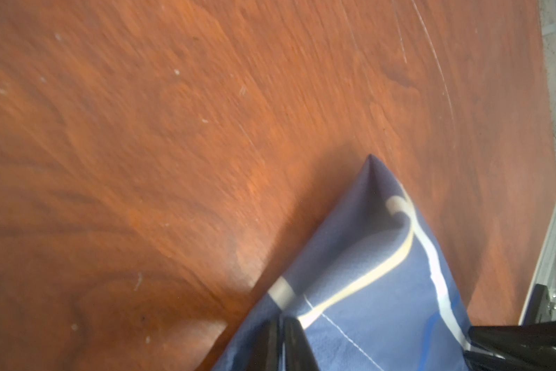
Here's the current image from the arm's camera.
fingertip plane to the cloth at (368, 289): 0.9 inches
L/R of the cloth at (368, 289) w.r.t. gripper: Right
